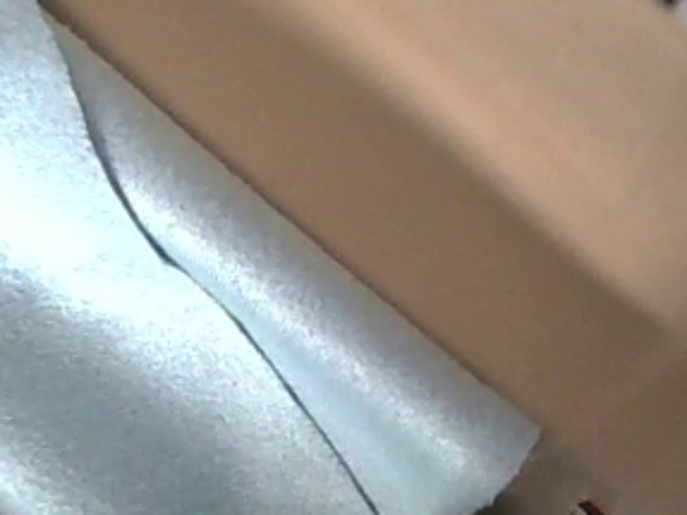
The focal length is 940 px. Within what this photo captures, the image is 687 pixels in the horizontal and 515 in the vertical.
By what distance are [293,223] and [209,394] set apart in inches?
0.71

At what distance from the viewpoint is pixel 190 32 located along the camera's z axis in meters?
0.092

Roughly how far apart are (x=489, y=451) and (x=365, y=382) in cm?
1.2

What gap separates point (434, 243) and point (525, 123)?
0.015 metres

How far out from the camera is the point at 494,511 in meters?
0.095

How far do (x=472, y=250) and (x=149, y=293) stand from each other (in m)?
0.030

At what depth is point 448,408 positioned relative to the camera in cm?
8.0

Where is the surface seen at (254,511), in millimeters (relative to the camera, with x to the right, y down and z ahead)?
(-8, 24, 91)

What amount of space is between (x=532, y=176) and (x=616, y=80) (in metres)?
0.011

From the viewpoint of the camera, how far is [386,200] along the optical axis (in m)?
0.089

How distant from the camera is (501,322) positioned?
3.45 inches

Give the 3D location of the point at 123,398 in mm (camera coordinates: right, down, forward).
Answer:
(-20, 13, 89)

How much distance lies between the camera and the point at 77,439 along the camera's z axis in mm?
89

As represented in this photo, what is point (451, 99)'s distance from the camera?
8.3 cm

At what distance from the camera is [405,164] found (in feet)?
0.285

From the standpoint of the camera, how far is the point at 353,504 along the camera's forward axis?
9.0 centimetres

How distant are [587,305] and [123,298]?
42mm

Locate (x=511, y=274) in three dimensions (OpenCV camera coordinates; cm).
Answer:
(1.6, 0.2, 8.6)
